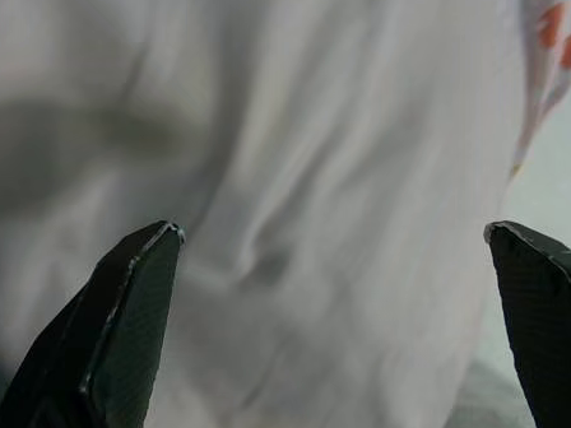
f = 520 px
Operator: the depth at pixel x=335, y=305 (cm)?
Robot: 16.8 cm
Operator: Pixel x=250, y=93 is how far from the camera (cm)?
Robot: 13.8 cm
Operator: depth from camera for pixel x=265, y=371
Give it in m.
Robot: 0.173 m
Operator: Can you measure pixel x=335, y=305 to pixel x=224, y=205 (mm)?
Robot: 49 mm
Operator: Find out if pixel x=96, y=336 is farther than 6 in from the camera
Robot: no
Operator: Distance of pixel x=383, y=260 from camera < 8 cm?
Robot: no
